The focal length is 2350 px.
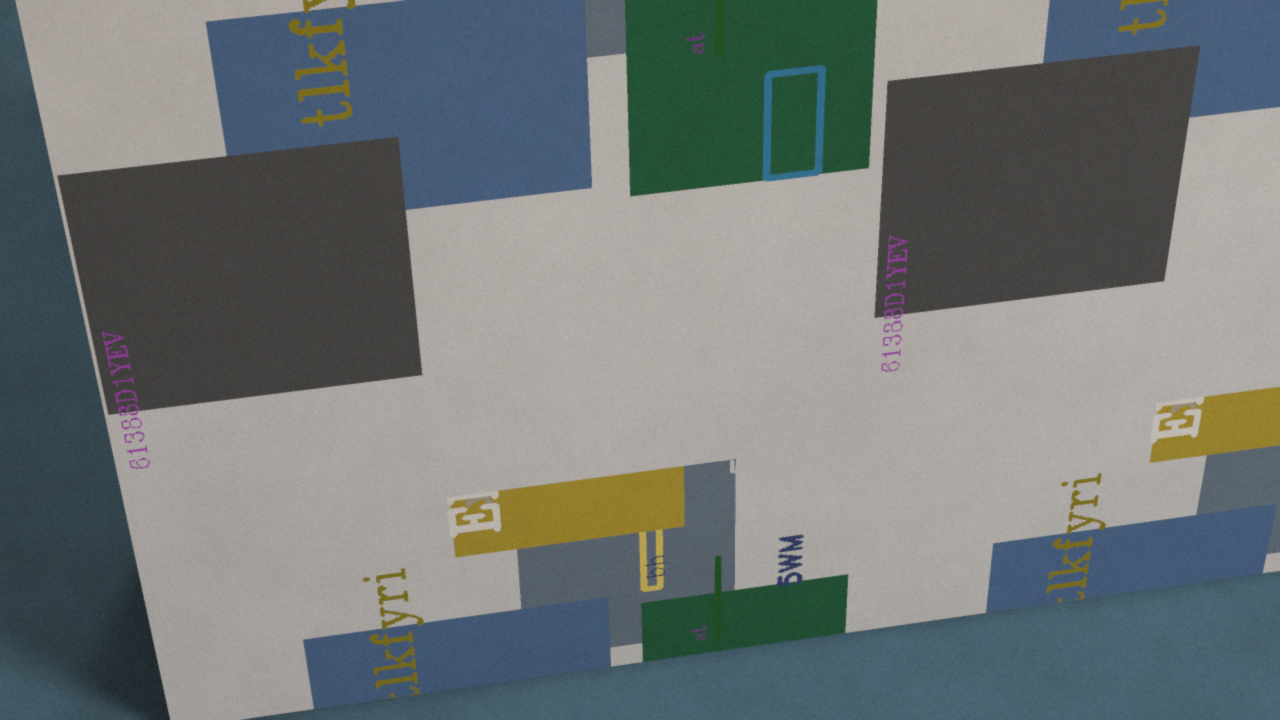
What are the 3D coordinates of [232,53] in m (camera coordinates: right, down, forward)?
(-0.058, -0.043, 0.333)

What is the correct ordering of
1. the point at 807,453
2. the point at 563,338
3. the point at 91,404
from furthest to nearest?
1. the point at 91,404
2. the point at 807,453
3. the point at 563,338

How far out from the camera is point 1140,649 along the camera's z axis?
1.401 feet

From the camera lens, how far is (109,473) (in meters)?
0.470

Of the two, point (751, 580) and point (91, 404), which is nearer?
point (751, 580)

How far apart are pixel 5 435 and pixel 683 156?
0.188 m

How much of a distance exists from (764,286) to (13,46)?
0.955 ft

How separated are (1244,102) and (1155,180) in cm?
1.8

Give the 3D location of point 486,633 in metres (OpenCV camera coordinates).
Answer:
(-0.027, 0.048, 0.414)

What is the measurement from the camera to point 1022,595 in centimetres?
43.3

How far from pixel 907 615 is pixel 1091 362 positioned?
2.46 inches

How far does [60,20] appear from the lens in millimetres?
325

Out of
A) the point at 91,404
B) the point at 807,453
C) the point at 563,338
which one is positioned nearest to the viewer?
the point at 563,338

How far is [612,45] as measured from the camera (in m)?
0.343

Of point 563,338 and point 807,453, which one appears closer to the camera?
point 563,338

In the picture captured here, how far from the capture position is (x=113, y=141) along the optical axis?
1.111 ft

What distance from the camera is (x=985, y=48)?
0.355 meters

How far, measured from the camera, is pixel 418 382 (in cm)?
37.6

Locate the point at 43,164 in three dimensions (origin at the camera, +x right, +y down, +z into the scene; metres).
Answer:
(-0.141, -0.046, 0.555)

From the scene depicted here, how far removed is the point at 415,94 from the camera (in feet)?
1.124
